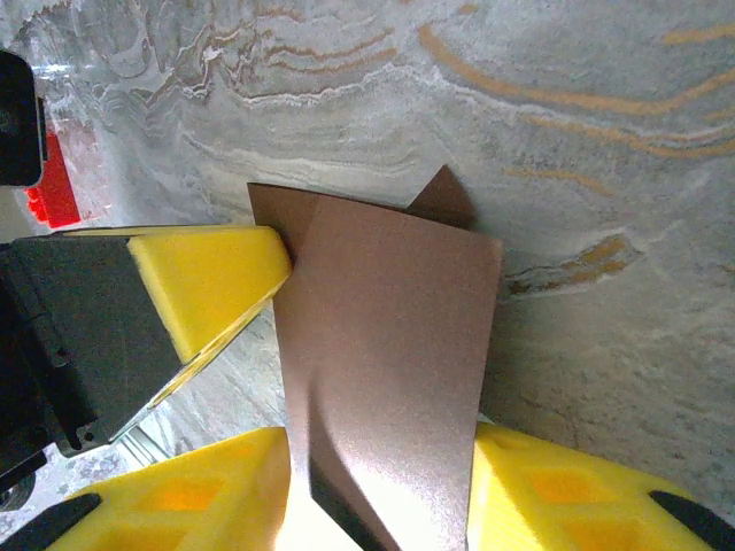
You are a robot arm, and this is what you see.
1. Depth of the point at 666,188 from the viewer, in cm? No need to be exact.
6
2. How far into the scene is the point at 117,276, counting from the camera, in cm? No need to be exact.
11
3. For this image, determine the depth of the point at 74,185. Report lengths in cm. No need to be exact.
30
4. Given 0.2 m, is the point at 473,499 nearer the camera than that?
Yes.
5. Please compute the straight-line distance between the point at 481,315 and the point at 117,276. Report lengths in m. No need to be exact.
0.09
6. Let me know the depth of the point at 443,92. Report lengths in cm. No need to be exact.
8
